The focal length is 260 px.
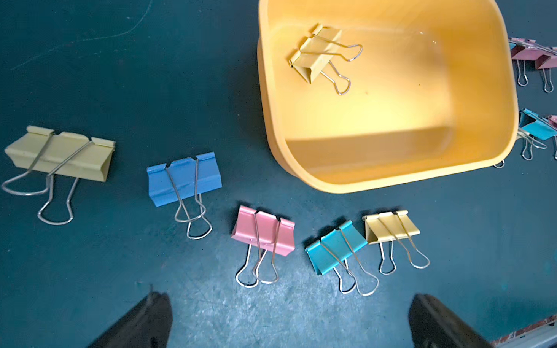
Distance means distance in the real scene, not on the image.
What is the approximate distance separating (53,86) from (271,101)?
0.157 metres

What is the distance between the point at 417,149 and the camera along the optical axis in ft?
0.885

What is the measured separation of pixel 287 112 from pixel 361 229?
131 mm

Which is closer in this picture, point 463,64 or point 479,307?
point 463,64

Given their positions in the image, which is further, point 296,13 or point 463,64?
point 463,64

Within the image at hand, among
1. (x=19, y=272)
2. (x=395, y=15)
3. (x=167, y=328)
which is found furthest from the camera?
(x=395, y=15)

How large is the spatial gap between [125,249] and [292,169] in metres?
0.136

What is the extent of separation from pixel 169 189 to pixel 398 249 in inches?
8.92

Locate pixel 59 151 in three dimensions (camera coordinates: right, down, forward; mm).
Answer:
(-144, -14, 175)

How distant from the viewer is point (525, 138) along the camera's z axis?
323mm

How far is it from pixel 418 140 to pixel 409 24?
0.118m

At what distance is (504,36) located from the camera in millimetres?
228

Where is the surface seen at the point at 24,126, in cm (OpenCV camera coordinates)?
(-17.3, -3.1, 18.2)

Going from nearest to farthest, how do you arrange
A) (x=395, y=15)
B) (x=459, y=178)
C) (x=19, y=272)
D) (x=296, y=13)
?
1. (x=19, y=272)
2. (x=296, y=13)
3. (x=395, y=15)
4. (x=459, y=178)

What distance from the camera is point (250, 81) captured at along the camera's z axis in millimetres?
224

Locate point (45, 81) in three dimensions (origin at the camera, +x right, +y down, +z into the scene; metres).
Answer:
(-0.163, -0.061, 0.185)

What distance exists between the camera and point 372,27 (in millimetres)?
256

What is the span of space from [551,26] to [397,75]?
1.012 feet

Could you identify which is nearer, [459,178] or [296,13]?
[296,13]

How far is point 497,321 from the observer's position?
0.985 ft

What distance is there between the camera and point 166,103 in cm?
20.6

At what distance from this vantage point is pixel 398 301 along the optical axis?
0.263 m

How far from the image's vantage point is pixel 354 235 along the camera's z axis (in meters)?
0.241
